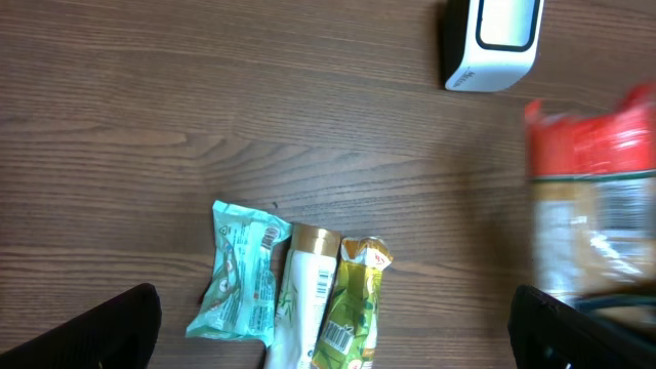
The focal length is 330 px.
Please estimate the fingertips' distance from the teal packet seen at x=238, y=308.
Roughly 23.9 cm.

